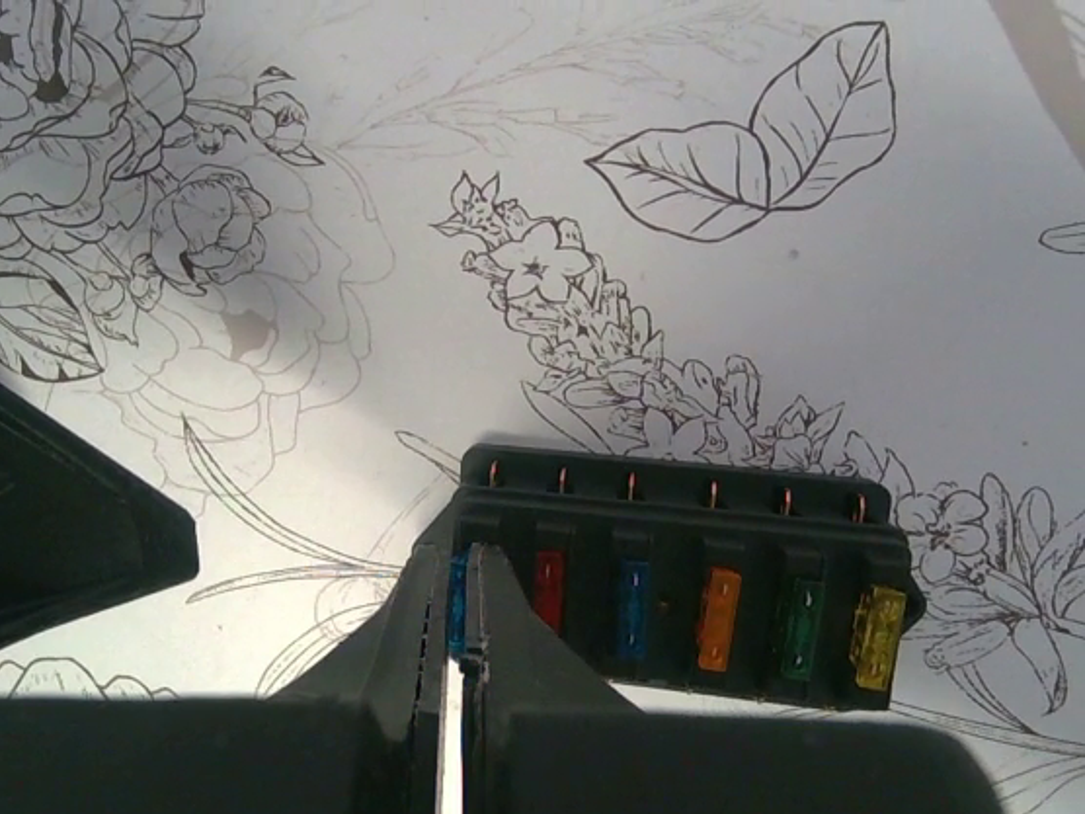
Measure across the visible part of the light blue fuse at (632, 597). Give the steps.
Physical span ≈ 2.1 cm
Edge pixels: (631, 659), (634, 561)
Apparent span = √((634 − 631)² + (659 − 561)²) = 98 px
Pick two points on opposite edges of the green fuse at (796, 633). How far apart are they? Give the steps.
Physical span ≈ 2.1 cm
Edge pixels: (790, 679), (805, 580)
Apparent span = √((805 − 790)² + (679 − 580)²) = 100 px
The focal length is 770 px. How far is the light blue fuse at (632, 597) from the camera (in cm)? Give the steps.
Depth = focal length × physical span / apparent span = 770 × 2.1 / 98 = 16.5 cm
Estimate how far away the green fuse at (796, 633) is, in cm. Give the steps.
Depth = focal length × physical span / apparent span = 770 × 2.1 / 100 = 16.2 cm
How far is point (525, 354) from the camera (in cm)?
18.0
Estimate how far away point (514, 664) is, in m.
0.087
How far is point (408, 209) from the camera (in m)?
0.179
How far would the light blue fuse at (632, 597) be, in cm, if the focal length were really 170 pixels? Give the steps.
Depth = focal length × physical span / apparent span = 170 × 2.1 / 98 = 3.6 cm
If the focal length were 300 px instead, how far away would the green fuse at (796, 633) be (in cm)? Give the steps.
Depth = focal length × physical span / apparent span = 300 × 2.1 / 100 = 6.3 cm
